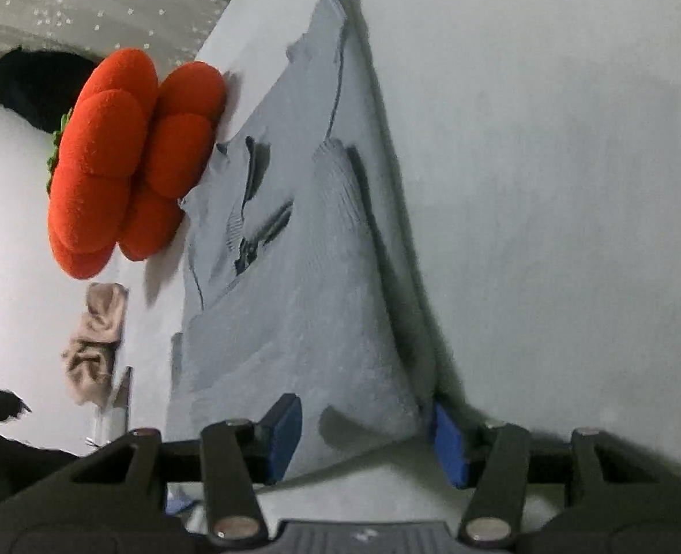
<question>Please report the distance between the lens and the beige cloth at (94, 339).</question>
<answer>86.3 centimeters</answer>
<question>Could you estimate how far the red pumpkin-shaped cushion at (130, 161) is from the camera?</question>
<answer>50.4 centimeters</answer>
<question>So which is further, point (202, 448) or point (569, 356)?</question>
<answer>Point (569, 356)</answer>
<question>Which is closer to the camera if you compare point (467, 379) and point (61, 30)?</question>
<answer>Point (467, 379)</answer>
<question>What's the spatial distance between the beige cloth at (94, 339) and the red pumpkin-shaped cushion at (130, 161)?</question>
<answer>54.3 centimeters</answer>
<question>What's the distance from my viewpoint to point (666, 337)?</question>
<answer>8.8 centimeters</answer>
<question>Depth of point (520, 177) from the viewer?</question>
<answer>14.2 centimeters</answer>
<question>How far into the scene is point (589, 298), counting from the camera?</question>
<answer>11.1 centimeters</answer>
